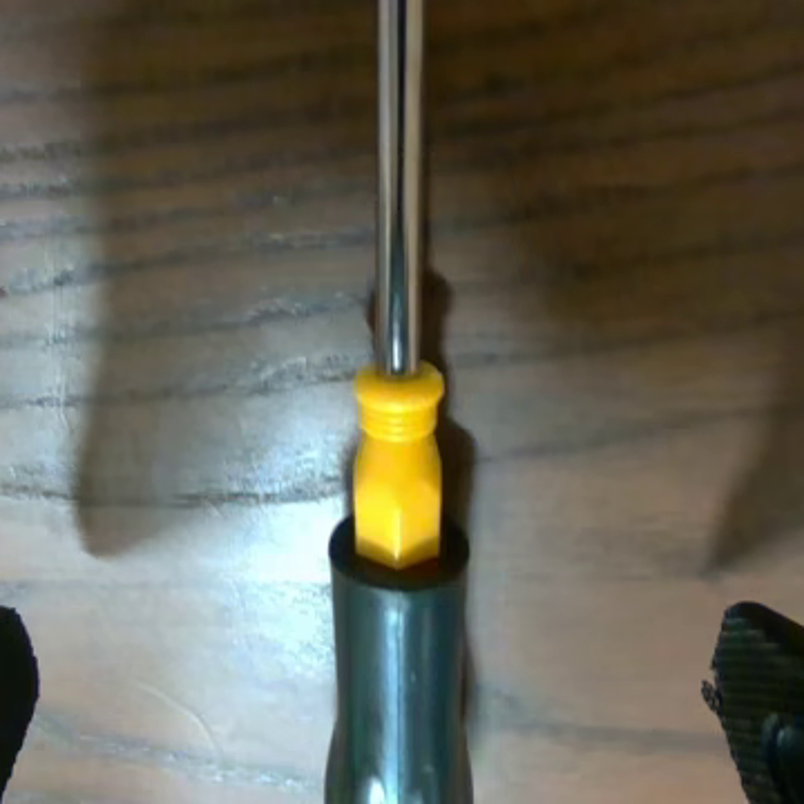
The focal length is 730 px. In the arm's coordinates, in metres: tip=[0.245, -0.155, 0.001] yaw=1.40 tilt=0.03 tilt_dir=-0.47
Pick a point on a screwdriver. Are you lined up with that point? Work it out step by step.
Screwdriver: pixel (398, 762)
Going straight down, the gripper lands at: (358, 665)
Gap right in the image ~ 0.006 m
Gap up in the image ~ -0.017 m
Image right, in the arm's axes = (cos(yaw), sin(yaw)) = (cos(1.40), sin(1.40)) = (0.170, 0.985)
Image up, in the arm's axes = (-sin(yaw), cos(yaw)) = (-0.985, 0.170)
Move = gap right * image right + gap up * image up = 0.006 * (0.170, 0.985) + (-0.017) * (-0.985, 0.170) = (0.018, 0.003) m
New position = tip + move = (0.245, -0.155) + (0.018, 0.003) = (0.263, -0.152) m
Length of the move = sqrt(0.018**2 + 0.003**2) = 0.018 m
Lined up (within 0.02 m)? 0.018 < 0.02, so yes
